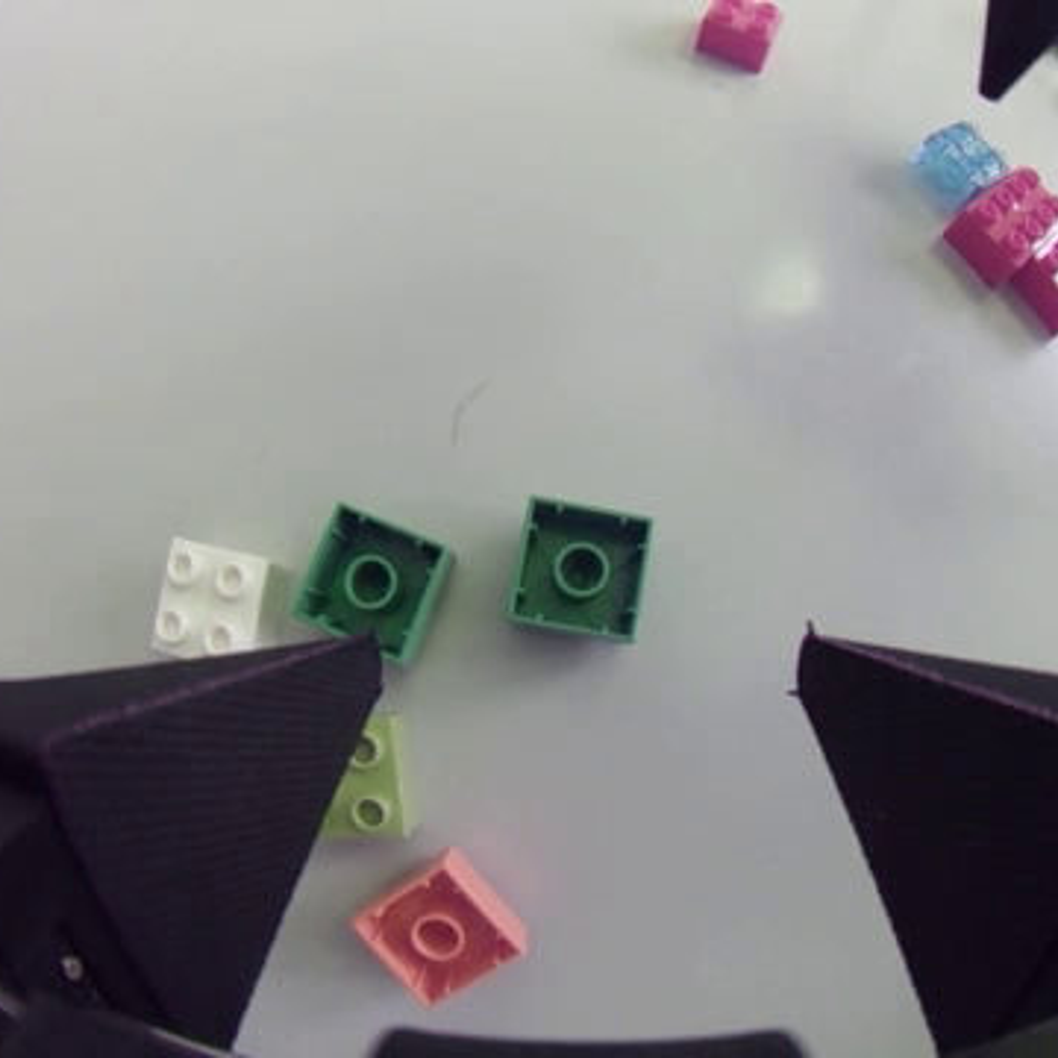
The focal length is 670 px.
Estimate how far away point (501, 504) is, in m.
0.19
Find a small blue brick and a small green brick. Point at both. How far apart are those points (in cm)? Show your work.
Small blue brick: pixel (956, 163), depth ≈ 22.3 cm
Small green brick: pixel (586, 545), depth ≈ 16.2 cm
Difference across the image ≈ 21.3 cm
Depth difference = 22.3 − 16.2 = 6.1 cm
Total distance = √(difference across the image² + depth difference²) = √(21.3² + 6.1²) = 22.2 cm
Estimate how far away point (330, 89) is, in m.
0.23
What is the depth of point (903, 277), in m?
0.22
